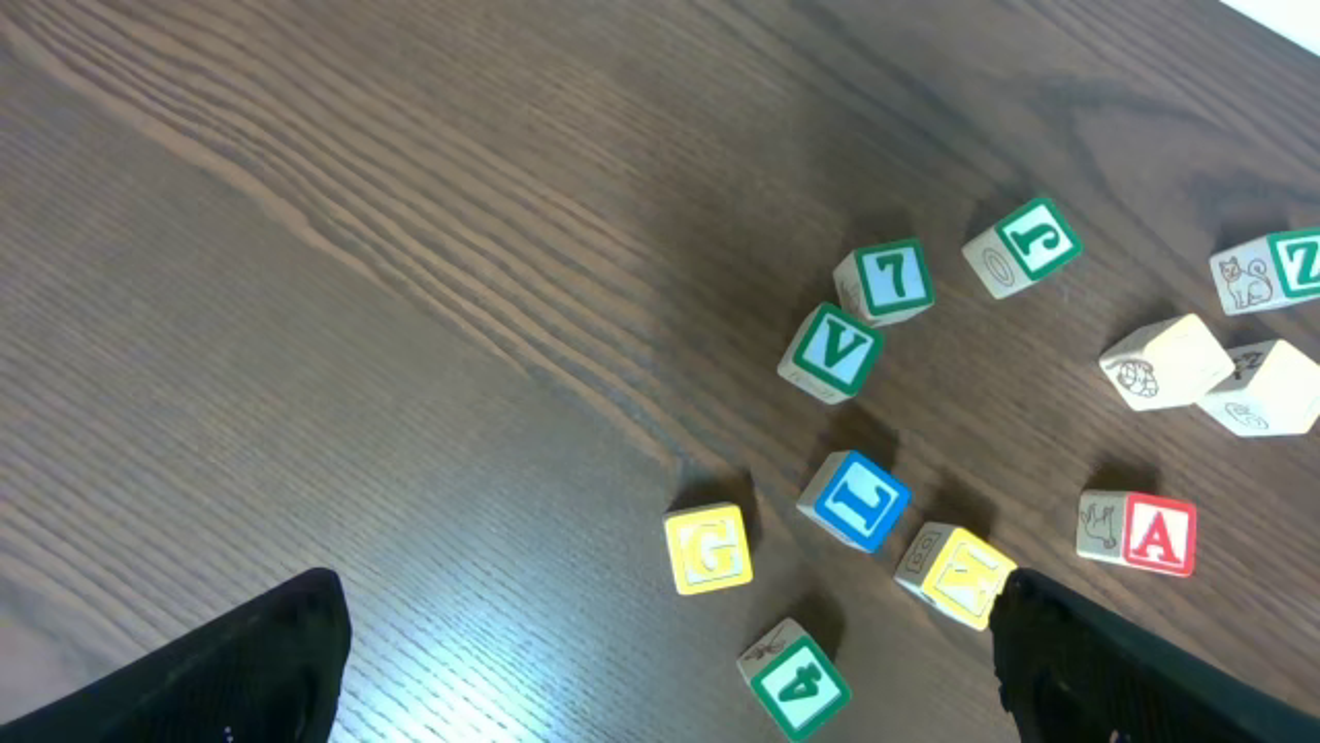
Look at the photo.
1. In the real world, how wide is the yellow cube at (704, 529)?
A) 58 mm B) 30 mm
B
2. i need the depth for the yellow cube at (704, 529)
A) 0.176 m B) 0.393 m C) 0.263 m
C
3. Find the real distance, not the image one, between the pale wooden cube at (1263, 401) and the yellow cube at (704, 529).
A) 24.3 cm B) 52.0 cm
A
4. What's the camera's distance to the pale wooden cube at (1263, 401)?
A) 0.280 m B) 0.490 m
A
